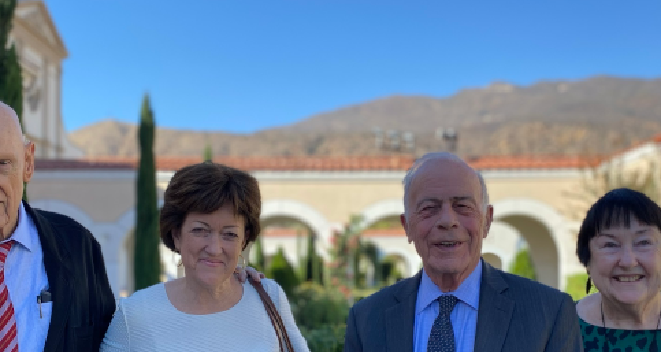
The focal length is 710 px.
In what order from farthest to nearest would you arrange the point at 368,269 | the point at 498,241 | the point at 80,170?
the point at 368,269 > the point at 498,241 > the point at 80,170

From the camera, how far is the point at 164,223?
249 cm

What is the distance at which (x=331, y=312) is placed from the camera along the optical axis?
1175 cm

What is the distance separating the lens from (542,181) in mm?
17553

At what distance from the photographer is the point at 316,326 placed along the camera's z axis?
8231mm

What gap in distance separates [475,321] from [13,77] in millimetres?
6432

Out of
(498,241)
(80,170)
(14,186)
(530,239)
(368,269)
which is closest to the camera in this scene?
(14,186)

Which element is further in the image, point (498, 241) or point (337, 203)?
point (498, 241)

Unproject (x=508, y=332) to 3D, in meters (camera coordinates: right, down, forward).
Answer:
(0.54, 0.47, 2.12)

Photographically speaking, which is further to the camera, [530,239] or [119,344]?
[530,239]

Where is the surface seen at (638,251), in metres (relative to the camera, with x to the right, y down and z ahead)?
(1.08, 0.26, 2.48)

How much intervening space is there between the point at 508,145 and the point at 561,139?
551 centimetres

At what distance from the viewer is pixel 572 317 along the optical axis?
215 centimetres

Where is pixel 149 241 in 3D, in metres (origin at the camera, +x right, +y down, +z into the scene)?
(-3.28, 1.20, 12.79)

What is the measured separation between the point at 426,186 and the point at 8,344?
1.37 meters

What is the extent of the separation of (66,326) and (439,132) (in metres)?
21.4

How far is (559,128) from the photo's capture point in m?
77.5

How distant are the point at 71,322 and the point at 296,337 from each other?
2.62 feet

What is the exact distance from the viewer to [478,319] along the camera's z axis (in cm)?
217

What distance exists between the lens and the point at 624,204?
8.33 ft

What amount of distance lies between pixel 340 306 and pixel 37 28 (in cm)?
1121

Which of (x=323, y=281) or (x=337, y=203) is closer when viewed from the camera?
(x=337, y=203)

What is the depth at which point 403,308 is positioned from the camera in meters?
2.29
